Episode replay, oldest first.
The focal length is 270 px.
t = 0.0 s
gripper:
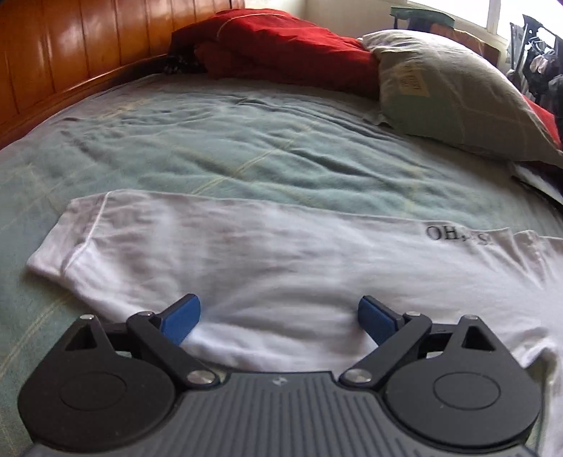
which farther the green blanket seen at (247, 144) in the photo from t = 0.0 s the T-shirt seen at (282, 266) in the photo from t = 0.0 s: The green blanket.
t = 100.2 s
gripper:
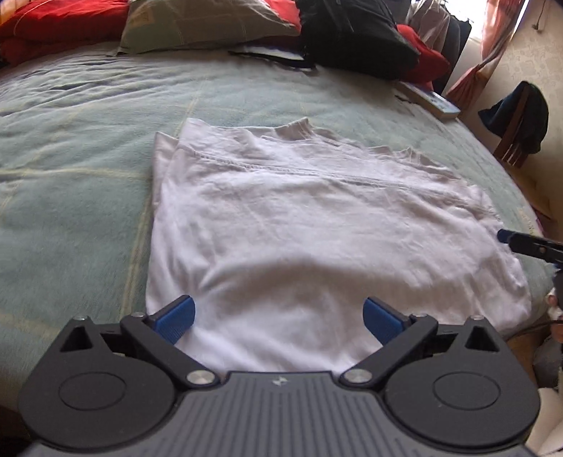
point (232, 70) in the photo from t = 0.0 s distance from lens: 62.4 cm.
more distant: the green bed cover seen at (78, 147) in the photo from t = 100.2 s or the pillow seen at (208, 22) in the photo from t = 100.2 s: The pillow.
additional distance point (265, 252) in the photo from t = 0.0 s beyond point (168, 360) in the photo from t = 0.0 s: 11.3 cm.
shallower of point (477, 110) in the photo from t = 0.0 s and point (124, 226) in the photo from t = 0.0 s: Point (124, 226) in the photo from t = 0.0 s.
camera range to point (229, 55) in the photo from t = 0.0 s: 60.2 cm.
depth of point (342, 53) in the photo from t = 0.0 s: 51.6 cm.
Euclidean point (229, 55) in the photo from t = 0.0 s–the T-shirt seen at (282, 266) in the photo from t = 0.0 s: 67.0 cm.
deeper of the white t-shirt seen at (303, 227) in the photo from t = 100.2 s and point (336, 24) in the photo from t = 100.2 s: Point (336, 24) in the photo from t = 100.2 s.
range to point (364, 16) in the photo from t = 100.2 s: 51.5 cm.
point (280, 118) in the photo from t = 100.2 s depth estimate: 33.5 cm.
